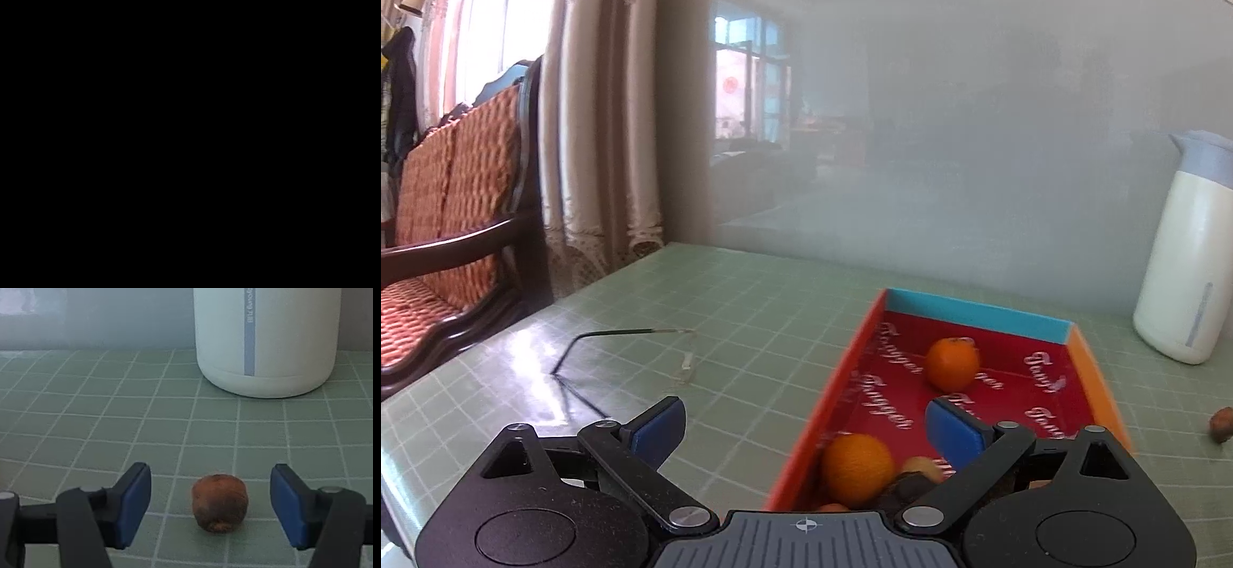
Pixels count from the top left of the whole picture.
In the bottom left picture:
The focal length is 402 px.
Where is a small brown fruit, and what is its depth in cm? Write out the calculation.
Pixel: (220, 503)
Edge pixels: (191, 504), (248, 504)
Apparent span = 248 - 191 = 57 px
Actual span ≈ 3.0 cm
Depth = focal length · actual span / apparent span = 402 · 3.0 / 57 = 21.2 cm
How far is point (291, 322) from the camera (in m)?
0.300
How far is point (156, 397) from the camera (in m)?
0.339
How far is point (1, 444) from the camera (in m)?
0.281
